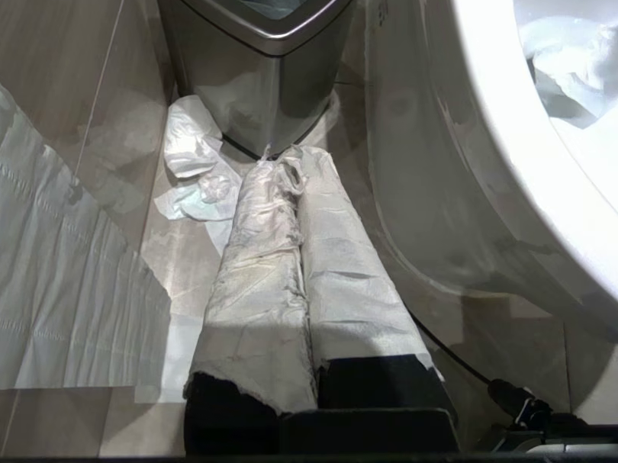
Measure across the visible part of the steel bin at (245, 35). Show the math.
True span ≈ 22.2 cm
Edge pixels: (165, 35), (346, 35)
Apparent span = 346 - 165 = 181 px
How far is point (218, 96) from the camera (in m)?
0.675
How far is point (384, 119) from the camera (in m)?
0.694
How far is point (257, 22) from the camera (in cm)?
50.4
